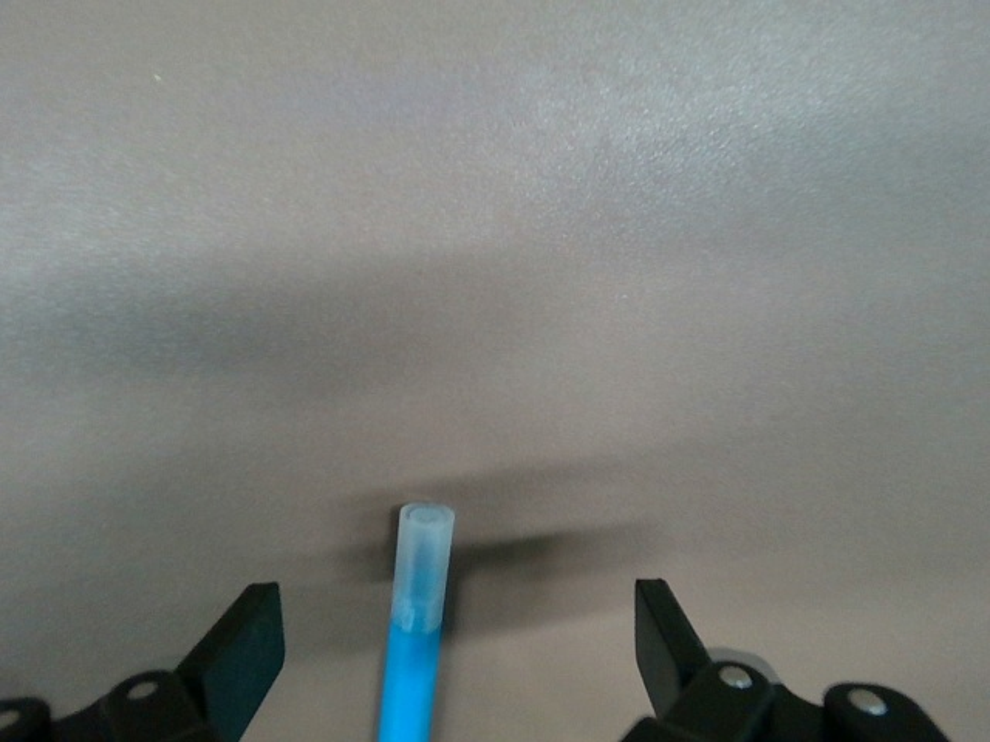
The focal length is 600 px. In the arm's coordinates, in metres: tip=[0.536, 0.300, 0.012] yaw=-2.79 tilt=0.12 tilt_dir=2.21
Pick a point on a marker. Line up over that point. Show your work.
Marker: pixel (419, 634)
Spot straight below the gripper: (460, 562)
Offset right in the image ≈ -0.012 m
Offset up in the image ≈ -0.017 m
Image right, in the arm's axes = (cos(yaw), sin(yaw)) = (cos(-2.79), sin(-2.79)) = (-0.939, -0.344)
Image up, in the arm's axes = (-sin(yaw), cos(yaw)) = (0.344, -0.939)
Move = offset right × image right + offset up × image up = -0.012 × (-0.939, -0.344) + (-0.017) × (0.344, -0.939) = (0.005, 0.020) m
New position = tip + move = (0.536, 0.300) + (0.005, 0.020) = (0.541, 0.320) m
Distance to move = √(0.005² + 0.020²) = 0.021 m
Lined up before the move (within 0.02 m)? 0.021 ≥ 0.02, so no
